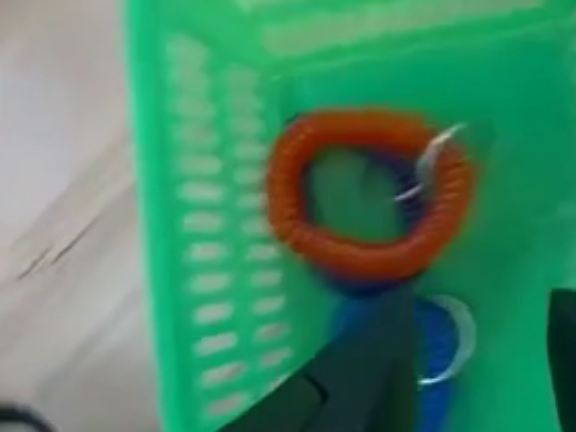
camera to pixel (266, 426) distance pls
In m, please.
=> 0.064 m
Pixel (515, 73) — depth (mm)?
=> 178 mm
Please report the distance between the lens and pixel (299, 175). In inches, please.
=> 7.1 in
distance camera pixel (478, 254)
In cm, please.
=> 17.7 cm
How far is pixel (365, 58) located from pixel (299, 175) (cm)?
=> 4.1 cm
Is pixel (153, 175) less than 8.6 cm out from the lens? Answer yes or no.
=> no
